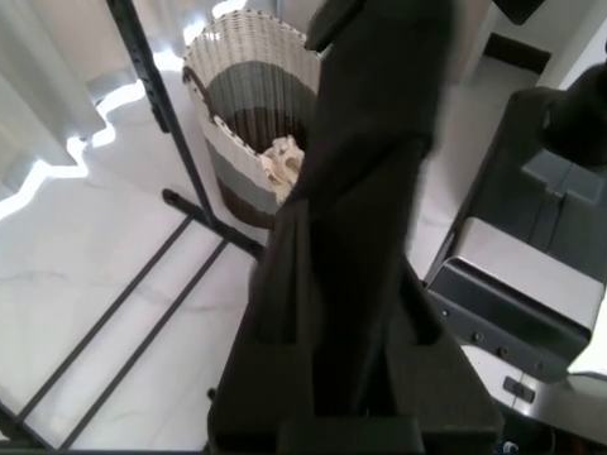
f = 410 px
Taking depth into account, point <60, 175> and point <434, 202> are 119.3 cm apart.
The segment joining point <600, 432> and point <221, 191> has a length of 99.8 cm.
The camera sees point <562, 239> at a depth of 40.3 cm.
Of the pair point <530, 235> and point <221, 191>, the one farther out is point <221, 191>.
The estimated depth of point <600, 432> from the camera is 31.5 cm.
The depth of point <60, 175> is 130.5 cm.
